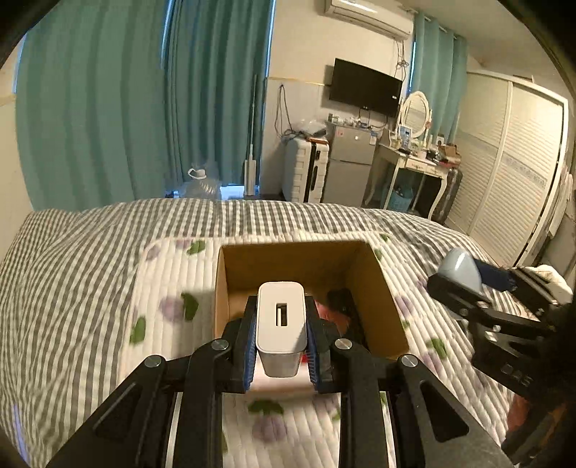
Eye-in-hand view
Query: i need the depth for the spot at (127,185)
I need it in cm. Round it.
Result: 116 cm
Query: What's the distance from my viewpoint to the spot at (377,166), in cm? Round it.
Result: 199 cm
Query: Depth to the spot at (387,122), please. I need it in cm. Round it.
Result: 181 cm
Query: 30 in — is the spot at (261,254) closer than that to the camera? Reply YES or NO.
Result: YES
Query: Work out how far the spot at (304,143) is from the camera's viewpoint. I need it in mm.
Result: 1565 mm
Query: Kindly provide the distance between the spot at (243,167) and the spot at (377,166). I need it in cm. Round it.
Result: 136 cm
